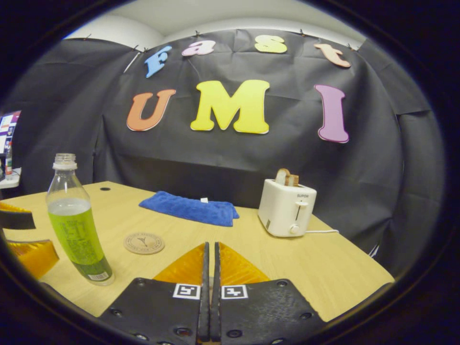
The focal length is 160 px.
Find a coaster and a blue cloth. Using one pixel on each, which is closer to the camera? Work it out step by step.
Coaster: pixel (143, 243), depth ~ 29.6 cm
Blue cloth: pixel (190, 208), depth ~ 54.1 cm
Depths: 29.6 < 54.1
Closer to the camera: coaster
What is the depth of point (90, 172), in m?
1.016
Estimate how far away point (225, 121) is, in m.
0.678
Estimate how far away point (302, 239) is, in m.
0.385
